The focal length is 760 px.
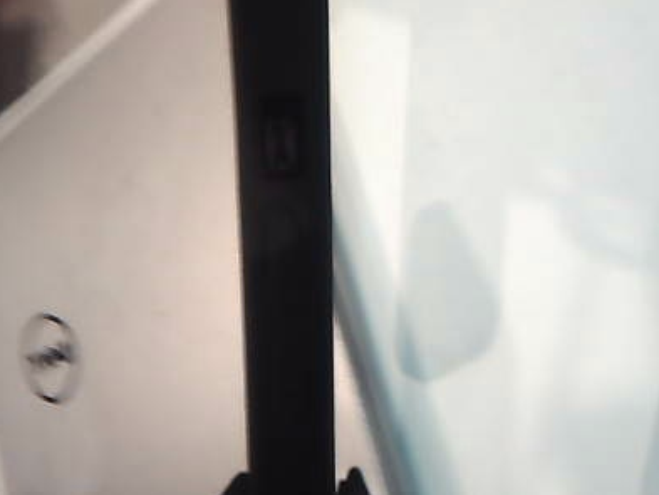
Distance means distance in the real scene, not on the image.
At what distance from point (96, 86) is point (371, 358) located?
168mm

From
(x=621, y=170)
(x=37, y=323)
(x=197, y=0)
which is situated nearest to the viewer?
(x=621, y=170)

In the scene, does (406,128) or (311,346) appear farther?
(406,128)

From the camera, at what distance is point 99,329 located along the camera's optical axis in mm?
336

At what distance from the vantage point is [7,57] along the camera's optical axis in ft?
5.642

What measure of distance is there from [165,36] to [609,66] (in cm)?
17.2

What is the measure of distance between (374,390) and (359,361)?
11 mm

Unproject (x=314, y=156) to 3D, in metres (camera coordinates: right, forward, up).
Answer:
(-0.002, 0.081, 0.010)

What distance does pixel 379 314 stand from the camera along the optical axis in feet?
0.877

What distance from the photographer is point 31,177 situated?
36.3cm

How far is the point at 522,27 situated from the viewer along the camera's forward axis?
227 mm

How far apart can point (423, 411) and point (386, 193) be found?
0.075 m

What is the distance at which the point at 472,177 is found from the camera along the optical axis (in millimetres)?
242

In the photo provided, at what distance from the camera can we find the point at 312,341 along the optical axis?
0.087 metres

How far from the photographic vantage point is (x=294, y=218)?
0.272ft

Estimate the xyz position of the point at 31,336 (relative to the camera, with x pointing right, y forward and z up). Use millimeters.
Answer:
(-139, 369, -41)

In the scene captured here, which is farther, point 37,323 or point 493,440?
point 37,323

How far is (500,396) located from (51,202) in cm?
22.3

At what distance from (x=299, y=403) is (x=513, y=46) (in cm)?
17.3

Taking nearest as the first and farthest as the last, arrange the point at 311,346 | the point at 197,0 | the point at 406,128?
the point at 311,346 < the point at 406,128 < the point at 197,0

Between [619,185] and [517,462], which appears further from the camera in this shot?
[517,462]

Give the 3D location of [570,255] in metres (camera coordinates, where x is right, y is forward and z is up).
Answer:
(0.072, 0.224, -0.003)

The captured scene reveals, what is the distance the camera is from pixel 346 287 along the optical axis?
0.900ft
